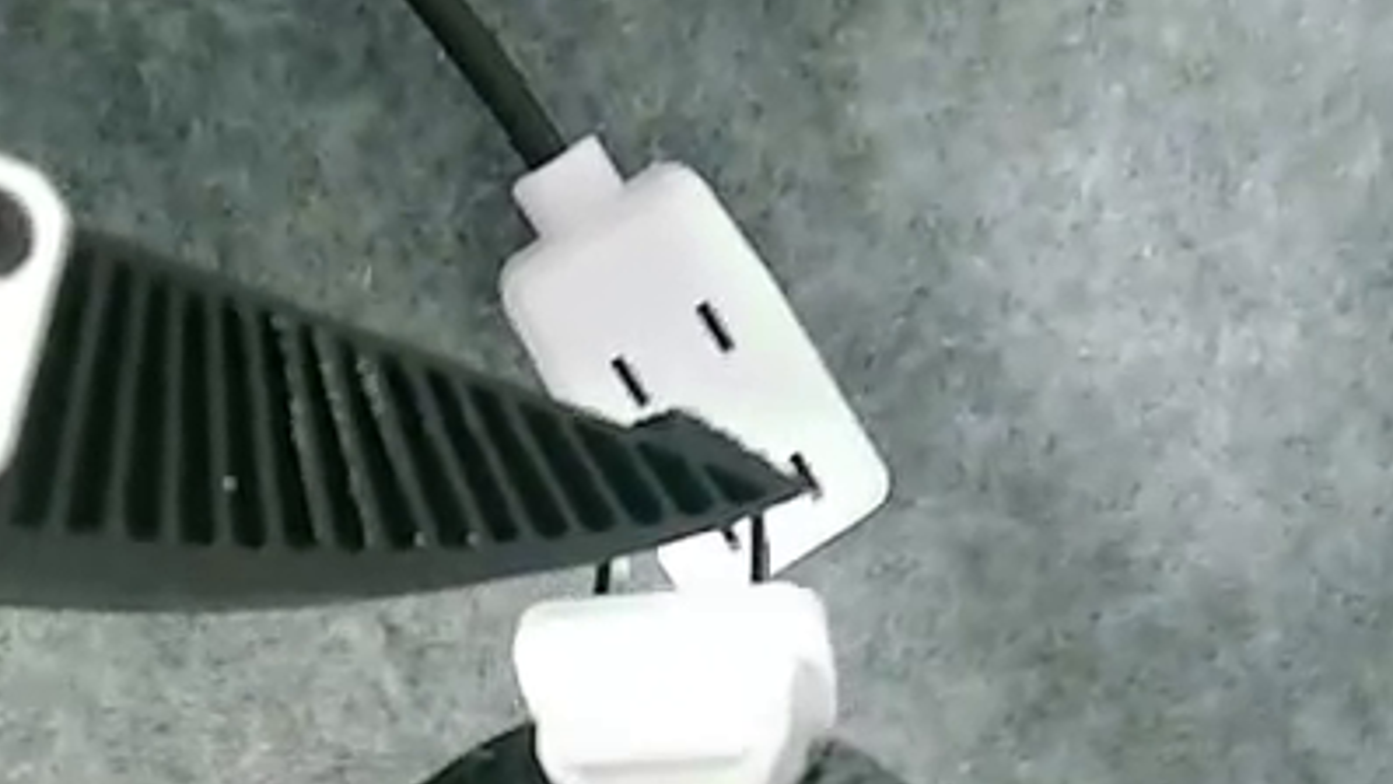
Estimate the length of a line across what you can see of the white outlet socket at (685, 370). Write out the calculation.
Real size ≈ 5.7 cm
Edge pixels: (550, 167), (808, 554)
Size in the image = √((808 − 550)² + (554 − 167)²) = 465 px
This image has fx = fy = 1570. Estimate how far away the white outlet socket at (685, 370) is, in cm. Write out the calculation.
Depth = focal length × real size / size in the image = 1570 × 5.7 / 465 = 19.2 cm
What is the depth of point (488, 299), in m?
0.205
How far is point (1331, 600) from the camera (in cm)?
23.4
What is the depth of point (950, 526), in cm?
22.2
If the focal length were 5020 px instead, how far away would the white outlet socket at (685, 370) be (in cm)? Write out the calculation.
Depth = focal length × real size / size in the image = 5020 × 5.7 / 465 = 61.5 cm
